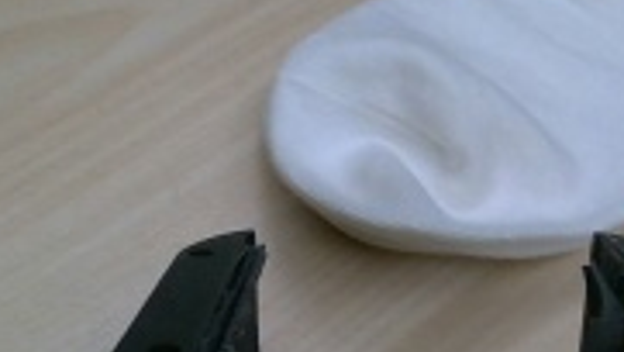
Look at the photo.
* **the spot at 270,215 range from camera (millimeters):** 159
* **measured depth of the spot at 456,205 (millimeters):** 154
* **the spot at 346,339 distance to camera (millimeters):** 143
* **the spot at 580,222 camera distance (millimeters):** 156
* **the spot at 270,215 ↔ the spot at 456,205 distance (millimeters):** 39
